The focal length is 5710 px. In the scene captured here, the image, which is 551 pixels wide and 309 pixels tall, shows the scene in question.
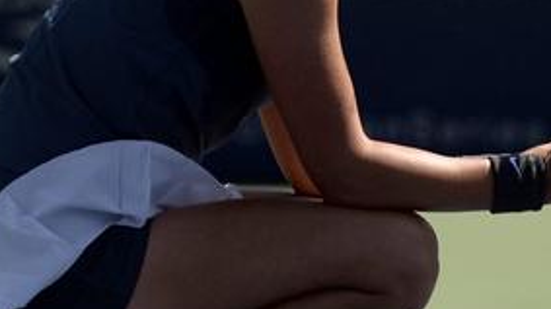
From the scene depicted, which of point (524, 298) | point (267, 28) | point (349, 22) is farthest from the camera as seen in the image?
point (349, 22)

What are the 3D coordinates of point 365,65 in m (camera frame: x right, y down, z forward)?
(0.37, -0.37, 23.90)

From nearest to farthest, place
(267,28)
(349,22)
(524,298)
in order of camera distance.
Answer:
(267,28) < (524,298) < (349,22)

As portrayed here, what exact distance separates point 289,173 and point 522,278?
7.90 metres

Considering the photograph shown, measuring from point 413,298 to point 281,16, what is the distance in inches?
23.5

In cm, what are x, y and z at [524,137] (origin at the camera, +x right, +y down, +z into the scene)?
(105, -7, 2403)

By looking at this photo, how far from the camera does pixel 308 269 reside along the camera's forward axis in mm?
8533

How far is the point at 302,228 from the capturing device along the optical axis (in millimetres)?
8541

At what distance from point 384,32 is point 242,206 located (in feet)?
50.4

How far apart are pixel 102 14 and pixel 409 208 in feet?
1.80

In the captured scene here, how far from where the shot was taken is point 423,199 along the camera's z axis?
8524 mm

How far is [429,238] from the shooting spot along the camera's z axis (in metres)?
8.65

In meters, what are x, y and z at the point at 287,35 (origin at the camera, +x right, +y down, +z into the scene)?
(0.02, -0.17, 8.22)

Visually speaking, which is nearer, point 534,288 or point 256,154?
point 534,288

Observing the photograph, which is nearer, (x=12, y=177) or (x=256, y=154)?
(x=12, y=177)

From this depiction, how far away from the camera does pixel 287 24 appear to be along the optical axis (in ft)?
26.9

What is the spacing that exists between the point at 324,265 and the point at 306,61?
1.33 ft

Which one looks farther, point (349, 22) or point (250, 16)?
point (349, 22)

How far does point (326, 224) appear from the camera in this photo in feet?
28.0

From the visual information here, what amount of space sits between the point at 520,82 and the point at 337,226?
15582 mm

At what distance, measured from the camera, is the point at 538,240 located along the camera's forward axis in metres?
19.6

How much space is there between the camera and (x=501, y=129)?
24.1 meters

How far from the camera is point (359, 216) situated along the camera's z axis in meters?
8.55
